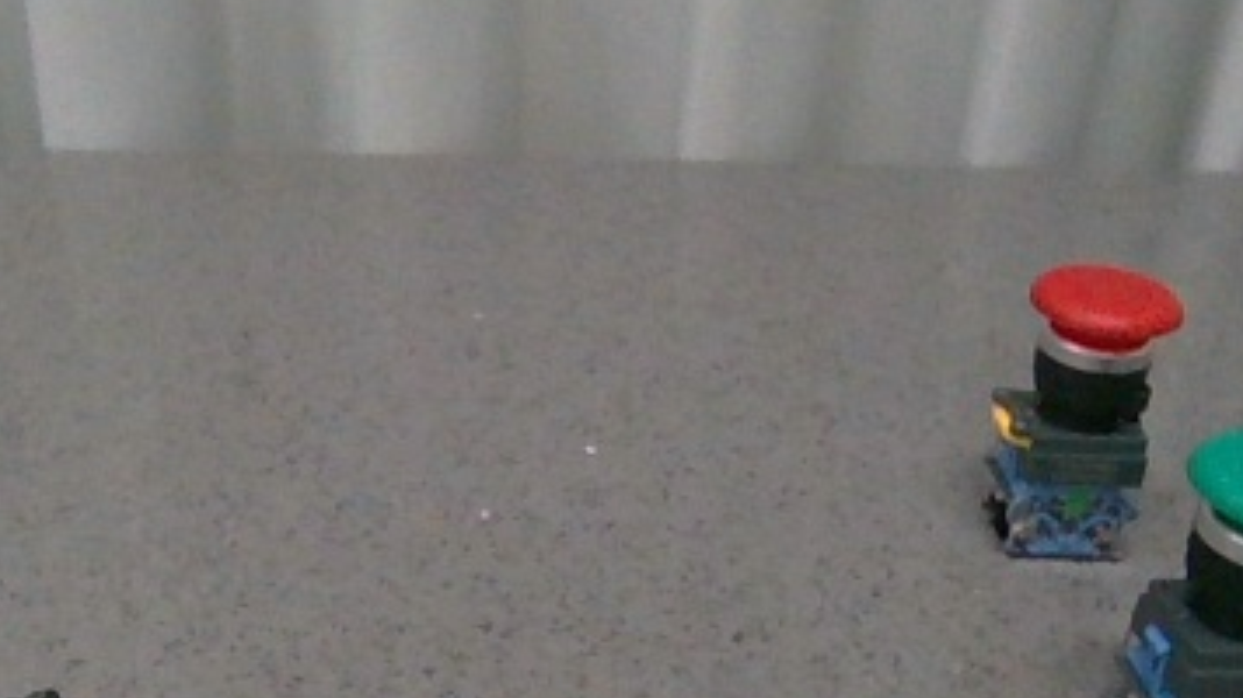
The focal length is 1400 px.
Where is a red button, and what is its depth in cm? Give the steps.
Location: (1108, 308)
Opposite edges: (1038, 308), (1181, 308)
Size in the image = 1181 - 1038 = 143 px
Real size: about 3.6 cm
Depth = focal length * real size / size in the image = 1400 * 3.6 / 143 = 35.2 cm
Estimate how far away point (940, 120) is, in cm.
68.8
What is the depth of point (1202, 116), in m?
0.683
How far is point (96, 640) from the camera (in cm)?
35.3
